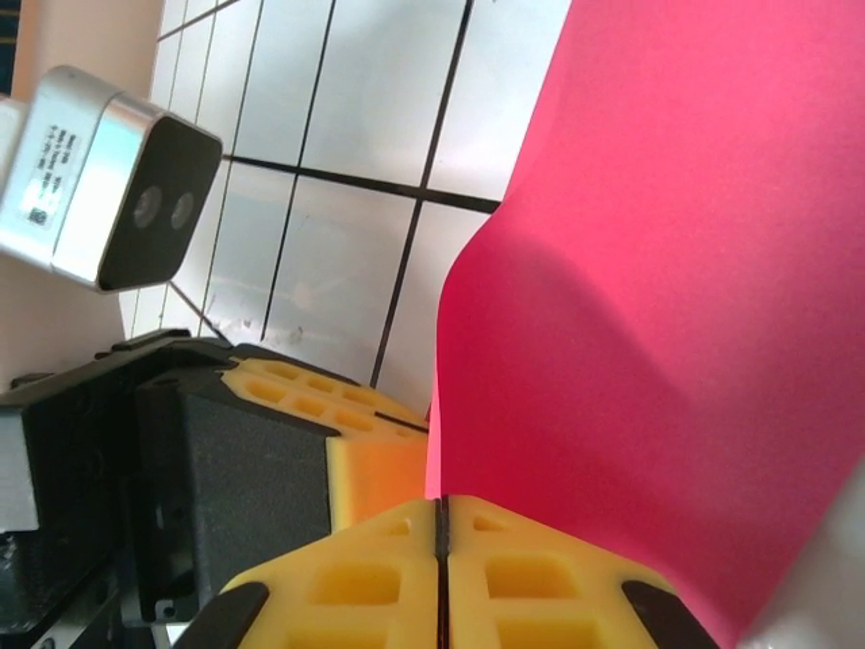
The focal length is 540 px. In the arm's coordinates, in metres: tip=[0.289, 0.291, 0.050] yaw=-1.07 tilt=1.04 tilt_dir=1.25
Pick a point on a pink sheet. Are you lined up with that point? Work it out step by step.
Pink sheet: at (653, 314)
Going straight down, the gripper lands at: (565, 510)
Offset right in the picture ≈ 0.024 m
Offset up in the picture ≈ 0.038 m
Picture right, in the arm's axes = (cos(yaw), sin(yaw)) = (cos(-1.07), sin(-1.07)) = (0.480, -0.877)
Picture up, in the arm's axes = (-sin(yaw), cos(yaw)) = (0.877, 0.480)
Move = offset right × picture right + offset up × picture up = 0.024 × (0.480, -0.877) + 0.038 × (0.877, 0.480) = (0.045, -0.003) m
Goal = tip + move = (0.289, 0.291) + (0.045, -0.003) = (0.334, 0.288) m
Length of the move = √(0.045² + (-0.003)²) = 0.045 m
Lined up (within 0.02 m)? 0.045 ≥ 0.02, so no
